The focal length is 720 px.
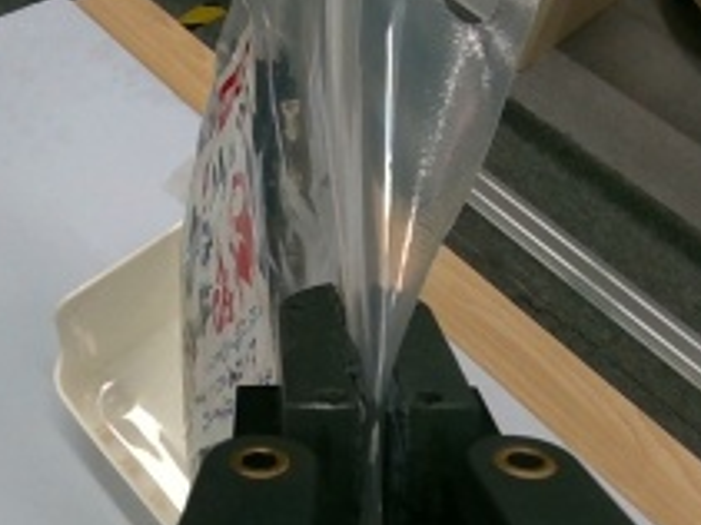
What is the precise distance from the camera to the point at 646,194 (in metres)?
1.45

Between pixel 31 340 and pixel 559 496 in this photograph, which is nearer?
pixel 559 496

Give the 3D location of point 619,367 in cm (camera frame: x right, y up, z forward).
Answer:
(44.3, -17.6, 123.2)

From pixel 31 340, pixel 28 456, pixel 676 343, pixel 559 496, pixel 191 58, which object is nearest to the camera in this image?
pixel 559 496

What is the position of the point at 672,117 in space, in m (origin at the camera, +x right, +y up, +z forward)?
(0.667, 0.299, 1.586)

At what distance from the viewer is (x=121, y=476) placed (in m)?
0.39

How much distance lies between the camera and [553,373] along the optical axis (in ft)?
1.65

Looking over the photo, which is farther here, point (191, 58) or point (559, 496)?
point (191, 58)

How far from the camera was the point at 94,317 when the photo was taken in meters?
0.38

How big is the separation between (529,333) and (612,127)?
115.0 centimetres

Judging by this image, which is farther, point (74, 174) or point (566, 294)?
point (566, 294)

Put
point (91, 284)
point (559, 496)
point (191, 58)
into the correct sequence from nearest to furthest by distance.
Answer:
1. point (559, 496)
2. point (91, 284)
3. point (191, 58)

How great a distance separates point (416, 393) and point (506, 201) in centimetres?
133.6

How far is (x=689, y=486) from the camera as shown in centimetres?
47.3

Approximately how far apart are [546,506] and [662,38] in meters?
1.88

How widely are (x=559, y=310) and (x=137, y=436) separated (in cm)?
99.6

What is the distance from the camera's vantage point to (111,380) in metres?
0.41

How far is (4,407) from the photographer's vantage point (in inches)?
15.85

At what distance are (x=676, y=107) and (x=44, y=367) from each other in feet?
4.99

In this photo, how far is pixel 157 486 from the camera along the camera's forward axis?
1.258 ft

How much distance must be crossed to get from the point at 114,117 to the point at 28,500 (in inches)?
11.46

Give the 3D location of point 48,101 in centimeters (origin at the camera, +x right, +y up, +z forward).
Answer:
(-23.1, 12.3, 53.7)

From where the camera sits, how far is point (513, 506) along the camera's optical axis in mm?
65
